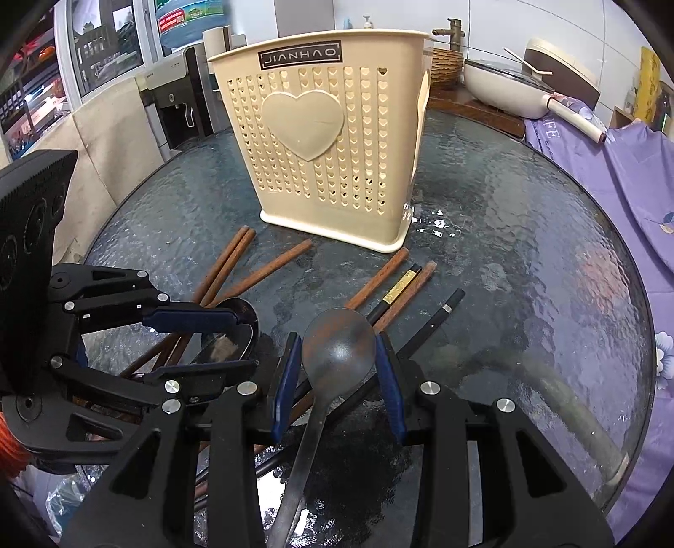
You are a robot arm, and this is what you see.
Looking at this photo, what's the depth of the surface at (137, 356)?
approximately 15.2 centimetres

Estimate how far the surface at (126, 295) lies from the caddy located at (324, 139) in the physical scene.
approximately 15.1 centimetres

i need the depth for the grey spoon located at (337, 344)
approximately 11.4 centimetres

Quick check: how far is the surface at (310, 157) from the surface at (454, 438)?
approximately 16.6 centimetres

